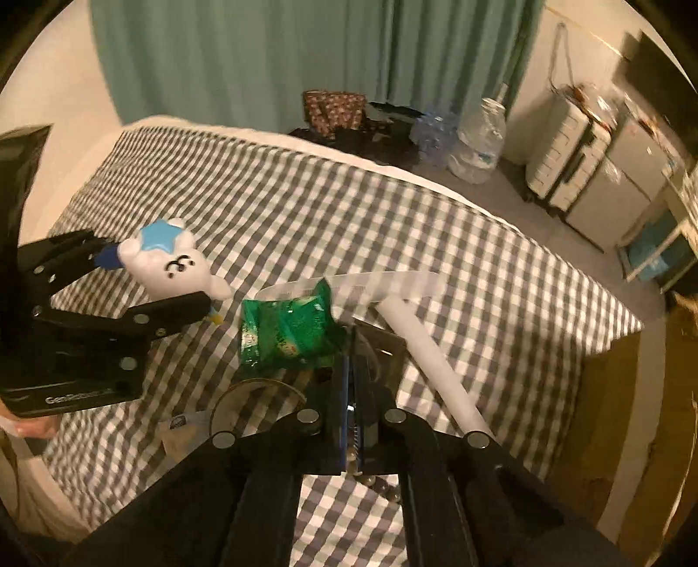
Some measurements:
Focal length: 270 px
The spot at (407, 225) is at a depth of 241 mm.
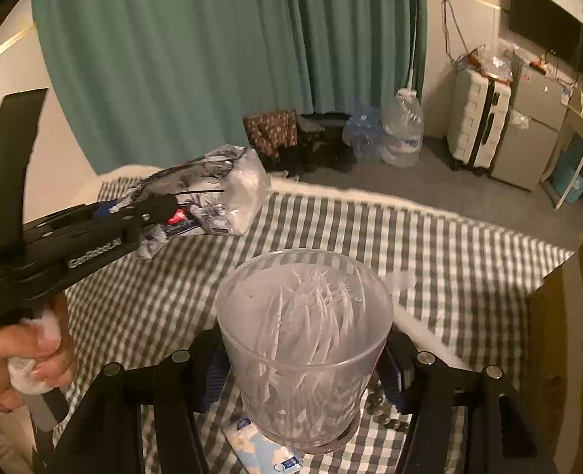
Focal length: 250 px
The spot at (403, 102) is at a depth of 1062 mm.
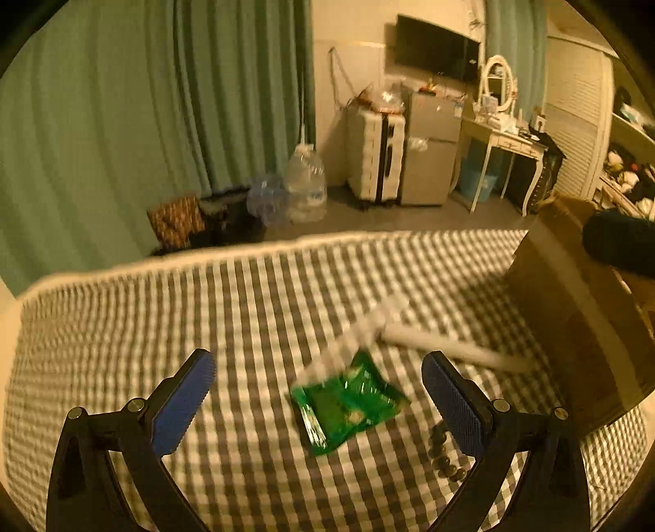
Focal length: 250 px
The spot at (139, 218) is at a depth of 985 mm.
